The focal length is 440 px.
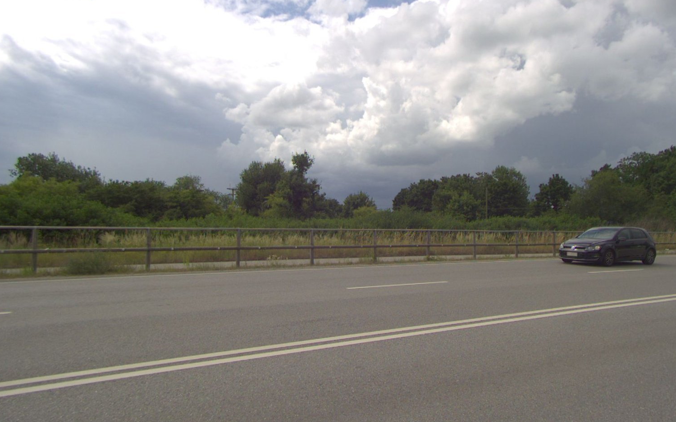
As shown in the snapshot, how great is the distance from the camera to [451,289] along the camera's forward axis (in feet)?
31.1

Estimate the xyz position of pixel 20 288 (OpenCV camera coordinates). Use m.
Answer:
(-6.05, 1.43, 8.34)

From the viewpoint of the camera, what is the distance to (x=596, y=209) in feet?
131

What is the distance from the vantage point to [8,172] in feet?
135

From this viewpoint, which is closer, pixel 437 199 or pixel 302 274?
pixel 302 274

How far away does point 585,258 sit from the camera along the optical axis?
1793 cm

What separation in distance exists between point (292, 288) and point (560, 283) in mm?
6487

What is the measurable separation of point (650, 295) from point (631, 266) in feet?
21.7

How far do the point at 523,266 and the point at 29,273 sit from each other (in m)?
13.8

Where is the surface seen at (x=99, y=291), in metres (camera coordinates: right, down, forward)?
(-4.52, 1.46, 8.30)

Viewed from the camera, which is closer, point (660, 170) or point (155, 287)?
point (155, 287)

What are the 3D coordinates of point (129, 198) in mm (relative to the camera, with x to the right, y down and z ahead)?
(-16486, -967, 34784)

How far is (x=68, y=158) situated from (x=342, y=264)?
137 feet

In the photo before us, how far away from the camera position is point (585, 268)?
14278mm

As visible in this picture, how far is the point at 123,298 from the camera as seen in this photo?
767 cm

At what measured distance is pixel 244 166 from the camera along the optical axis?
61913mm

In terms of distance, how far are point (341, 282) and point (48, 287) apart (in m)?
5.94

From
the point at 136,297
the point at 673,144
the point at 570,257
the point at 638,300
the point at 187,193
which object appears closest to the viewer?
the point at 136,297

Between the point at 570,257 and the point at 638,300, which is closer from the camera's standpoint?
the point at 638,300

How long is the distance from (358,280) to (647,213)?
37773mm

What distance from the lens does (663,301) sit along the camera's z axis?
8.47 meters

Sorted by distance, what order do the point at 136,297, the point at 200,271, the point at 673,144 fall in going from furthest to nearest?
the point at 673,144, the point at 200,271, the point at 136,297

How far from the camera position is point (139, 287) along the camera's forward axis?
351 inches
